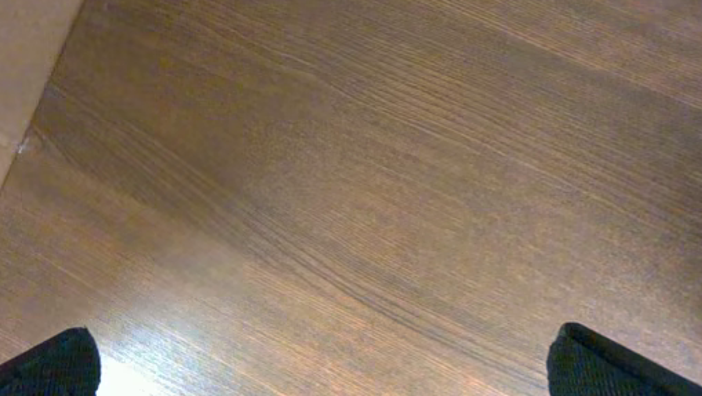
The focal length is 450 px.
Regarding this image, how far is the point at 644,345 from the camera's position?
372 millimetres

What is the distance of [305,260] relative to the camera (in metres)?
0.411

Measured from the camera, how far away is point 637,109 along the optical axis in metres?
0.382

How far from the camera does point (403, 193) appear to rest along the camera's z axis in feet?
1.322

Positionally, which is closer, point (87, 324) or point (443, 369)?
point (443, 369)

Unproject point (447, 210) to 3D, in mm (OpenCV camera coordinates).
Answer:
(84, 11, 397)

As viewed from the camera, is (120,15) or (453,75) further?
(120,15)

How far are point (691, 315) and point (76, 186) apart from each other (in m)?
0.569

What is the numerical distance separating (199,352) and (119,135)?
0.229 meters

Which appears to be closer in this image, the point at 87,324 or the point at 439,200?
the point at 439,200

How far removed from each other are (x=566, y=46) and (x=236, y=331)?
0.390 metres

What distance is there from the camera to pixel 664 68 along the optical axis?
1.252 ft

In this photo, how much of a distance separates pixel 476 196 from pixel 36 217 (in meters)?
0.439

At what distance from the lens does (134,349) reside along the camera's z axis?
42.6 cm

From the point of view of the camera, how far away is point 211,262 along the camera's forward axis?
16.59 inches

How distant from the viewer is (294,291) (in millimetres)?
410

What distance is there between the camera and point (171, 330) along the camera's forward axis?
423 millimetres

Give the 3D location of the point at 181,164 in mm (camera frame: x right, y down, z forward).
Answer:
(-166, -32, 431)

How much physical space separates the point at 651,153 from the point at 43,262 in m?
0.578

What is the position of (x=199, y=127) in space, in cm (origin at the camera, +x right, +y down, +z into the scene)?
(-14.9, -6.9, 43.1)

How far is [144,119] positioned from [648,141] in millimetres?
460
